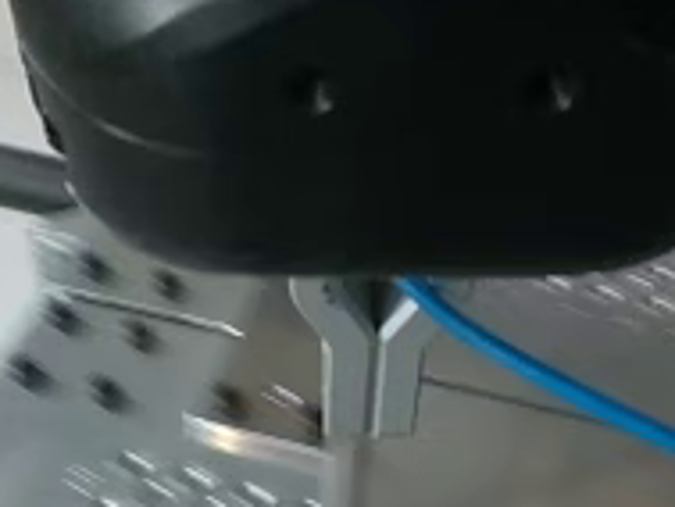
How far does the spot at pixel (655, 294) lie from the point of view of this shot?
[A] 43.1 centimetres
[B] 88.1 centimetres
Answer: A
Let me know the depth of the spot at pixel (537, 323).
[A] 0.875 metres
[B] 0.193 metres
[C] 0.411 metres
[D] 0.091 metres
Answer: C
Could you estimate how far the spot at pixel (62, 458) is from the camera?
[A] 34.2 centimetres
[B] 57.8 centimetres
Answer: A
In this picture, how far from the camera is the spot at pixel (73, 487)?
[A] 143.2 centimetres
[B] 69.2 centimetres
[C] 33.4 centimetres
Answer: C
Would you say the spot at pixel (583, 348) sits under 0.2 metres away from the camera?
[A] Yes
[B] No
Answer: B
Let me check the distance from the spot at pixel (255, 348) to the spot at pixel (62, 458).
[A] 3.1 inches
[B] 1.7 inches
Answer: A
